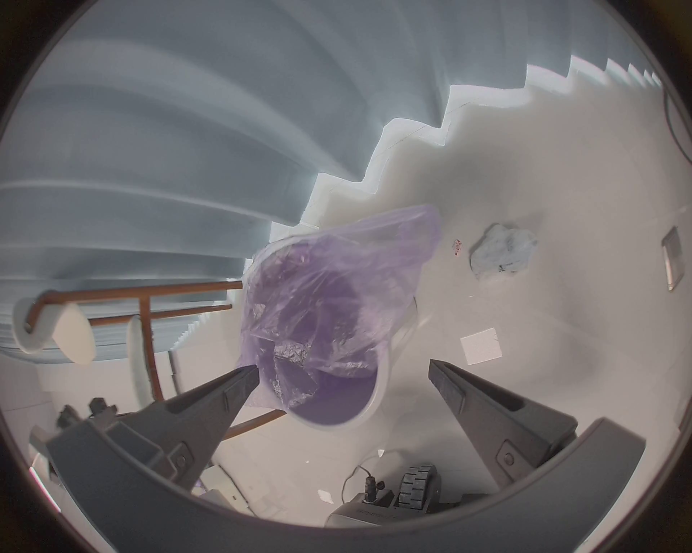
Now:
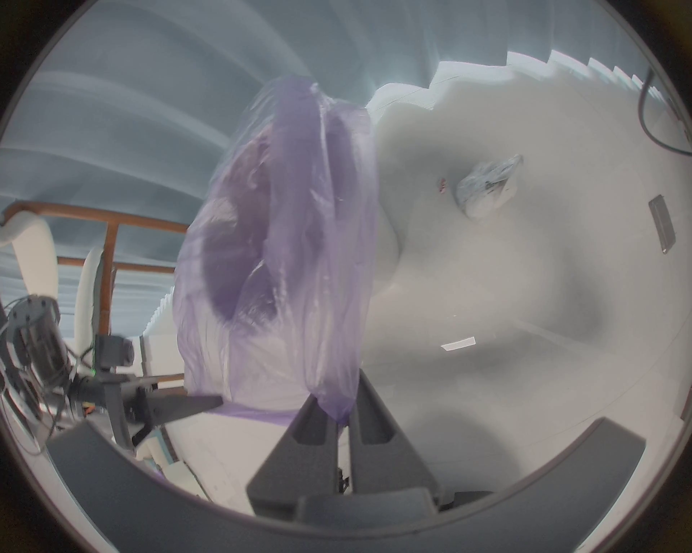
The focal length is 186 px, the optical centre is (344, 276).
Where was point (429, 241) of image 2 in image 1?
[444, 305]
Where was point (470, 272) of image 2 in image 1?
[478, 335]
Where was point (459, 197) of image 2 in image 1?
[474, 266]
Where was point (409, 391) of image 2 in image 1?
[426, 421]
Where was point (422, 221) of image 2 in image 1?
[438, 285]
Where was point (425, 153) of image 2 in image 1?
[441, 209]
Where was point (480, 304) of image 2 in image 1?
[484, 361]
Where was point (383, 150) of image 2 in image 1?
[399, 203]
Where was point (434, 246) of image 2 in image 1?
[449, 310]
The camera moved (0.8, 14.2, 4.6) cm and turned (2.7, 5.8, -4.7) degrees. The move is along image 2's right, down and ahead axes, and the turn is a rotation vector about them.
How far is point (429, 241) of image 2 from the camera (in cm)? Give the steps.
In image 1: (444, 305)
Lens distortion: too large to triangulate
Estimated depth ≈ 29.2 cm
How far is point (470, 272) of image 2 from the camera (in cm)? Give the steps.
In image 1: (478, 335)
Lens distortion: too large to triangulate
Estimated depth ≈ 25.1 cm
